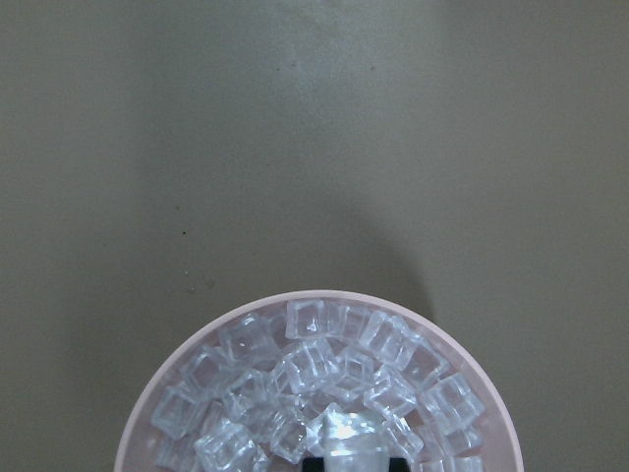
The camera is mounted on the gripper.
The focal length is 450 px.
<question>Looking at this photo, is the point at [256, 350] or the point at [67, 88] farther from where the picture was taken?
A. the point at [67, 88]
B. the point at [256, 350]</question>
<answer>A.</answer>
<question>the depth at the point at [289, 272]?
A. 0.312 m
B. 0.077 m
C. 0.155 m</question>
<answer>A.</answer>
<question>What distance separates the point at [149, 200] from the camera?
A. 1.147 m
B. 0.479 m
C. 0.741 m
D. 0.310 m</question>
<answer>D.</answer>
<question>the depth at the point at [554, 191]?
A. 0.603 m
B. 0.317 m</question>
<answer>B.</answer>
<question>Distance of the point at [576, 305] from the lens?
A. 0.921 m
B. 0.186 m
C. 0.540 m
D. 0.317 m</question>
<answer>D.</answer>
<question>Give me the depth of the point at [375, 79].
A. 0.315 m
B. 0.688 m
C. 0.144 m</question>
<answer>A.</answer>
